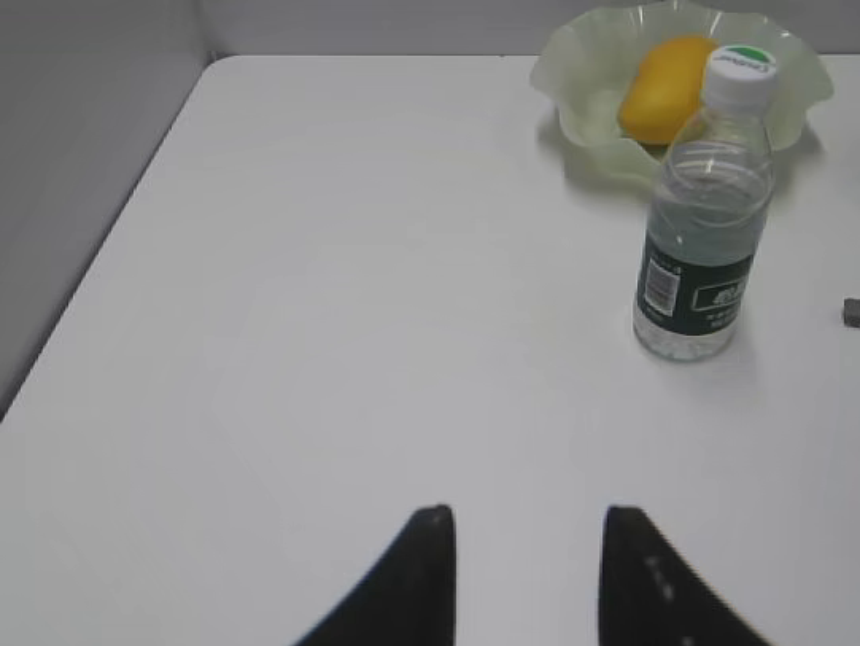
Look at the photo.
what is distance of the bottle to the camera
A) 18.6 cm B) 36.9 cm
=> B
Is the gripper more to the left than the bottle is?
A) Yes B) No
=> A
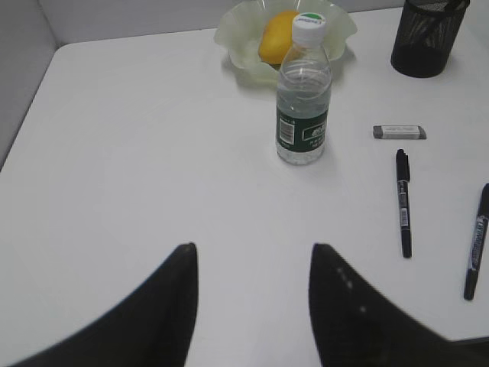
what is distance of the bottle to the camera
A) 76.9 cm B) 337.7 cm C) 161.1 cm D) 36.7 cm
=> D
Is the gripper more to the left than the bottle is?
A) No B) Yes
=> B
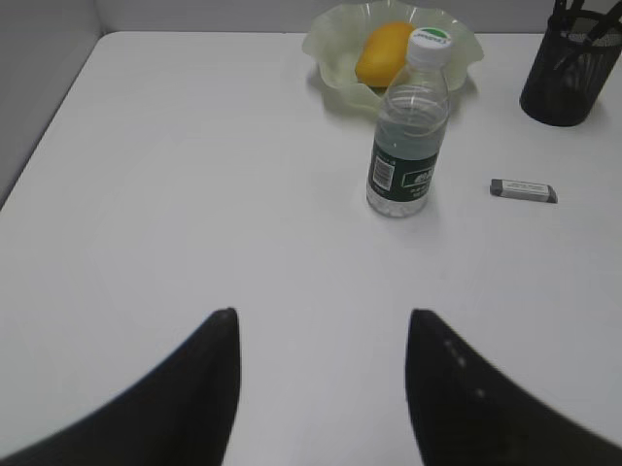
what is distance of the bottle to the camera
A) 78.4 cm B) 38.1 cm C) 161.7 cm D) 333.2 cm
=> B
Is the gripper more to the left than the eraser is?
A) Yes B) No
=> A
